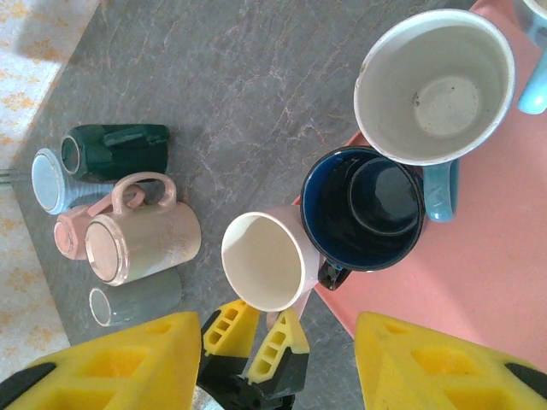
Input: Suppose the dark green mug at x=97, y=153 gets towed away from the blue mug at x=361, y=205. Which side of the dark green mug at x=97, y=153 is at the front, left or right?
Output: Left.
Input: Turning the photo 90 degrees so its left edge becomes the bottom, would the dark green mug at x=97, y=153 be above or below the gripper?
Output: Below.
